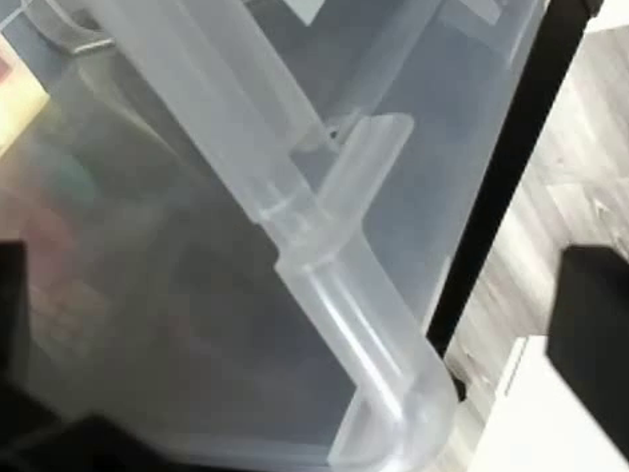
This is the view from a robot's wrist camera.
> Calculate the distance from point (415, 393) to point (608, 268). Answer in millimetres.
95
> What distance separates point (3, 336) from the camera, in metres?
0.123
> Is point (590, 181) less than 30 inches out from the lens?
No.
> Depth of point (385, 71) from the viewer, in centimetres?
25.7
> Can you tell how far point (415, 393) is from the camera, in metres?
0.245
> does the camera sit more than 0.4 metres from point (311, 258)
No.
